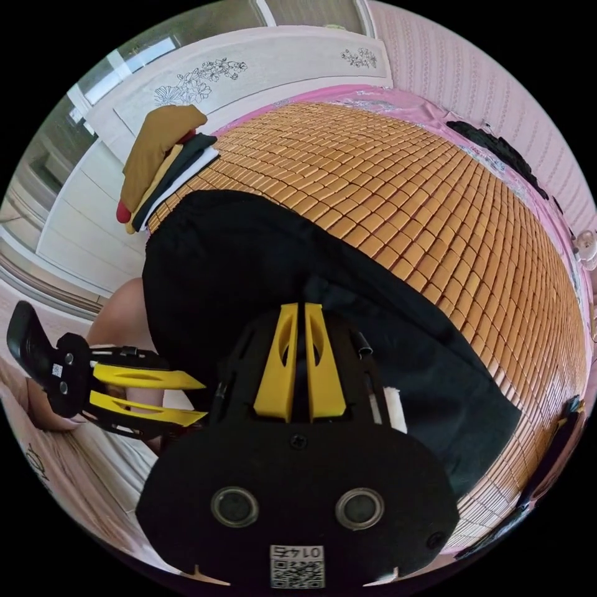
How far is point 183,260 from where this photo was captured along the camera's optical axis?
226 millimetres

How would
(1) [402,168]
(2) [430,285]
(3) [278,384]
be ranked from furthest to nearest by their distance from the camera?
(1) [402,168] → (2) [430,285] → (3) [278,384]

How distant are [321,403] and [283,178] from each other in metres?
0.37

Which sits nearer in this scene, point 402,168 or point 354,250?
point 354,250

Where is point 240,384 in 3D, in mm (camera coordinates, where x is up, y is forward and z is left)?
(-33, 66, 24)

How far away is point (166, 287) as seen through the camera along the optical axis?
0.22m

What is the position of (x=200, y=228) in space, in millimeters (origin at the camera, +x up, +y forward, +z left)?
(118, 233, 154)

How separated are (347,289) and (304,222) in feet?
0.34

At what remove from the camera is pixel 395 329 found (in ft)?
0.55

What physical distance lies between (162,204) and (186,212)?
0.958 feet

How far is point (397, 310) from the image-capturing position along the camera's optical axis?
0.567ft

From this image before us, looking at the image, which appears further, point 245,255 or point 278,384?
point 245,255

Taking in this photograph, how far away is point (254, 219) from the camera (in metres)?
0.22

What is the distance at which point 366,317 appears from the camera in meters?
0.17

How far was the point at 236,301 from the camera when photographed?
20.0 centimetres

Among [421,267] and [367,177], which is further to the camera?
[367,177]

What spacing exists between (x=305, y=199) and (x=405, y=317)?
9.17 inches

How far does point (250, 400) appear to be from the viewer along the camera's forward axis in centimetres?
6.1

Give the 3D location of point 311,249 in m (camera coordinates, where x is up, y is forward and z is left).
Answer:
(0.066, 0.204, -0.015)

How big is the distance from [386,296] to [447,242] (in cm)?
16.1

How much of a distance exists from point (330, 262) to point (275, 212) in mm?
106

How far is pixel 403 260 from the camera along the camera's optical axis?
0.20 m

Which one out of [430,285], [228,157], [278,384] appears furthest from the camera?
[228,157]
